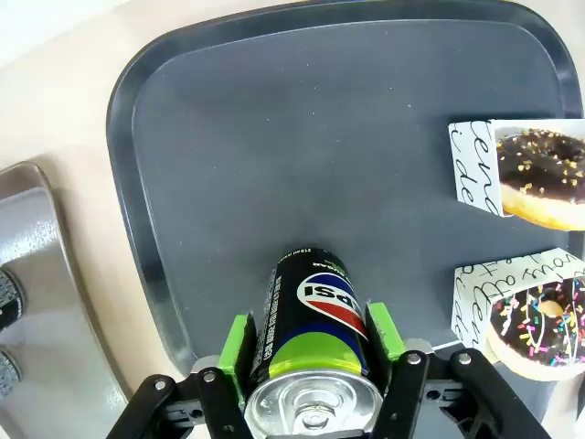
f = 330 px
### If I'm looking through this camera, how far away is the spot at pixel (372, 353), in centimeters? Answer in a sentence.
The spot at pixel (372, 353) sits 11.7 cm from the camera.

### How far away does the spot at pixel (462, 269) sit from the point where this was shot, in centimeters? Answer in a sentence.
Seen from the camera, the spot at pixel (462, 269) lies at a depth of 21.8 cm.

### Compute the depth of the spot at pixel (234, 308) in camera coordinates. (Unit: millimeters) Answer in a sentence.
Seen from the camera, the spot at pixel (234, 308) lies at a depth of 225 mm.

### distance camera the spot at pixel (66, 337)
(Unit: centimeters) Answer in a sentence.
The distance from the camera to the spot at pixel (66, 337) is 23.1 cm.

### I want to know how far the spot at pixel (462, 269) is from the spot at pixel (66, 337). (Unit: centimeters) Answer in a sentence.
Measured point to point, the spot at pixel (462, 269) and the spot at pixel (66, 337) are 32.9 cm apart.

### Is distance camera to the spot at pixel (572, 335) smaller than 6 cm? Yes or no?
No

